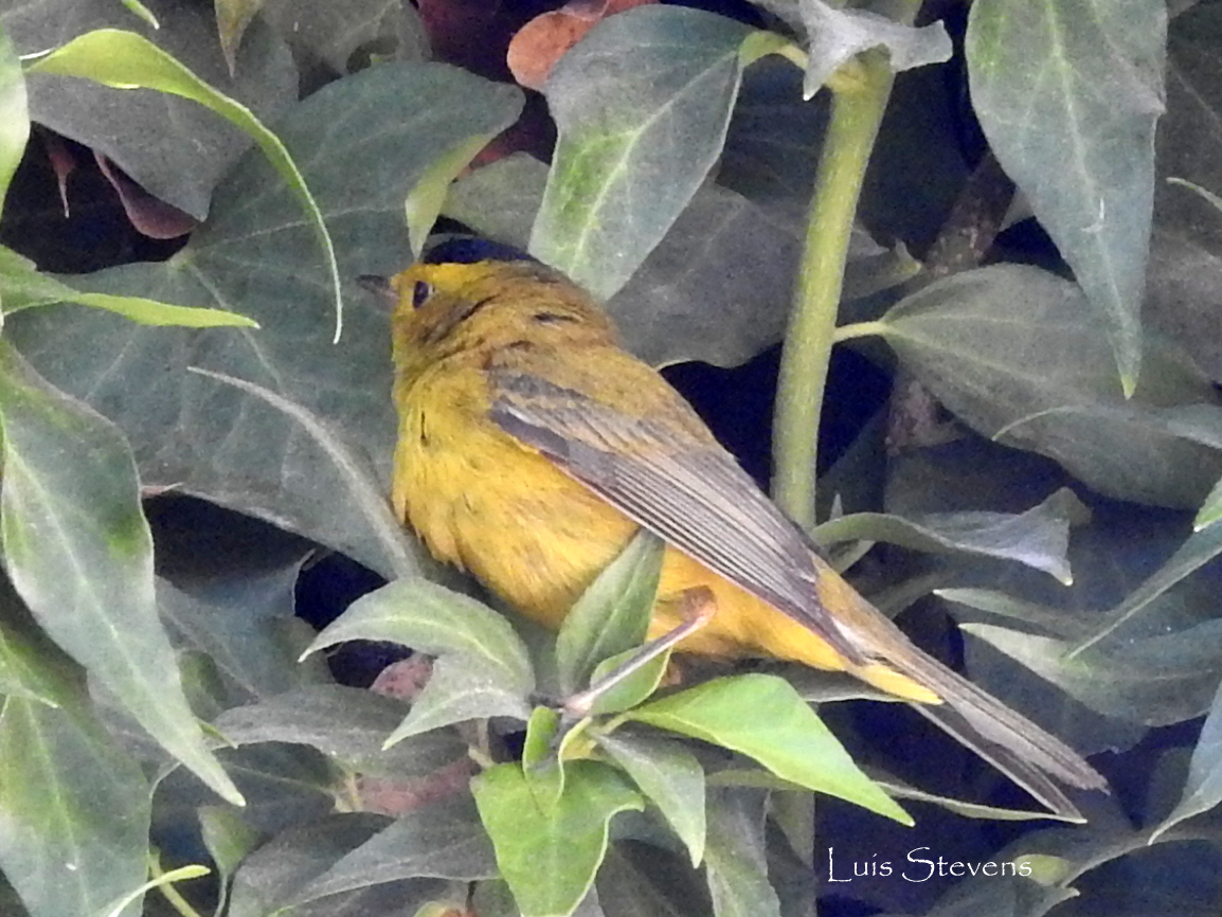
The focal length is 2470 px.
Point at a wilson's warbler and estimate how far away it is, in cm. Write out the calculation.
Pixel: (617, 466)
Edge pixels: (366, 283), (1070, 808)
Span in pixels = sqrt((1070 - 366)^2 + (808 - 283)^2) = 878 px
True span ≈ 11.4 cm
Depth = focal length * true span / span in pixels = 2470 * 11.4 / 878 = 32.1 cm
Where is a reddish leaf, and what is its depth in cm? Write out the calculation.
Pixel: (145, 205)
Edge pixels: (93, 156), (183, 235)
Span in pixels = sqrt((183 - 93)^2 + (235 - 156)^2) = 120 px
True span ≈ 1.5 cm
Depth = focal length * true span / span in pixels = 2470 * 1.5 / 120 = 30.9 cm
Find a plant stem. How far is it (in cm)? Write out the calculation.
Pixel: (824, 275)
Edge pixels: (791, 518), (867, 52)
Span in pixels = sqrt((867 - 791)^2 + (518 - 52)^2) = 472 px
True span ≈ 5.6 cm
Depth = focal length * true span / span in pixels = 2470 * 5.6 / 472 = 29.3 cm
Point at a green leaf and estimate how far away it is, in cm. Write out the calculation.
Pixel: (287, 303)
Edge pixels: (169, 483), (430, 65)
Span in pixels = sqrt((430 - 169)^2 + (483 - 65)^2) = 493 px
True span ≈ 5.9 cm
Depth = focal length * true span / span in pixels = 2470 * 5.9 / 493 = 29.6 cm
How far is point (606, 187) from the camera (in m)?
0.273
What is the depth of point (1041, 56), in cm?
27.5
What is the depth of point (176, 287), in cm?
29.8
